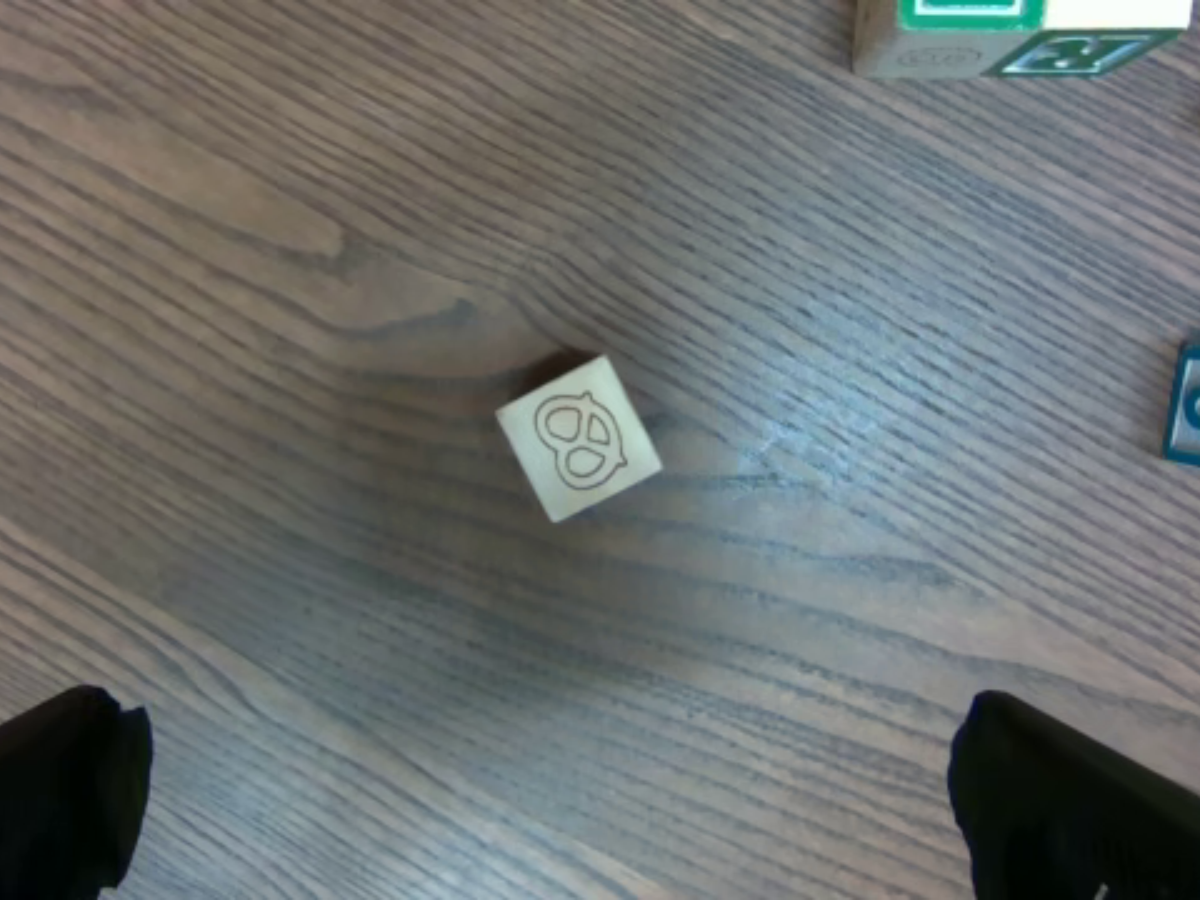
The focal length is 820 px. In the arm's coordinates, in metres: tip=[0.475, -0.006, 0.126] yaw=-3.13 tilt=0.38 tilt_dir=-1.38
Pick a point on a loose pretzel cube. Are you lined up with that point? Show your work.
Loose pretzel cube: pixel (581, 441)
Going straight down, the gripper lands at: (550, 535)
Offset right in the image ≈ 0.007 m
Offset up in the image ≈ 0.028 m
Image right, in the arm's axes = (cos(yaw), sin(yaw)) = (cos(-3.13), sin(-3.13)) = (-1.000, -0.012)
Image up, in the arm's axes = (-sin(yaw), cos(yaw)) = (0.012, -1.000)
Move = offset right · image right + offset up · image up = 0.007 · (-1.000, -0.012) + 0.028 · (0.012, -1.000) = (-0.007, -0.028) m
New position = tip + move = (0.475, -0.006) + (-0.007, -0.028) = (0.468, -0.034) m
Distance to move = √((-0.007)² + (-0.028)²) = 0.029 m
Lined up (within 0.02 m)? 0.029 ≥ 0.02, so no
